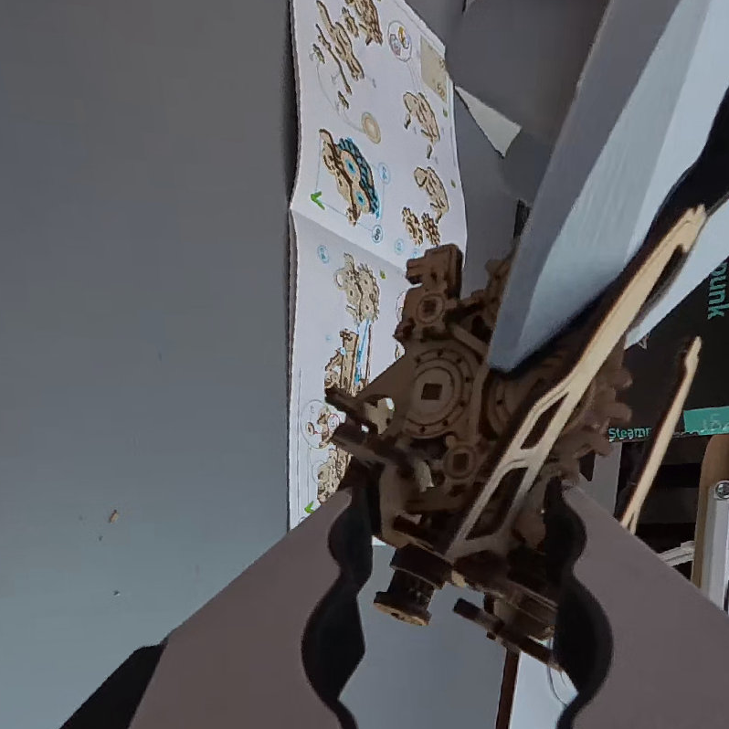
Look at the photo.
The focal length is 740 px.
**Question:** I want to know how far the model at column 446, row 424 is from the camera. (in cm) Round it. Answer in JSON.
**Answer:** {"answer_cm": 14}

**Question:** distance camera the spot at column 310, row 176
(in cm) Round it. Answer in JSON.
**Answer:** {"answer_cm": 38}

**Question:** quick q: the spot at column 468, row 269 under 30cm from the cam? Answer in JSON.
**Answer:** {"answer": false}

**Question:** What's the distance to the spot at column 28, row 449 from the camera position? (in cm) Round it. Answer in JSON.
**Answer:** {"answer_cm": 25}

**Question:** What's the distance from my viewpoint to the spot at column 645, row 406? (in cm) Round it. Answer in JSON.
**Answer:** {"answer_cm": 43}

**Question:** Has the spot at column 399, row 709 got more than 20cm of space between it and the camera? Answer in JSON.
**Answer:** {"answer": true}

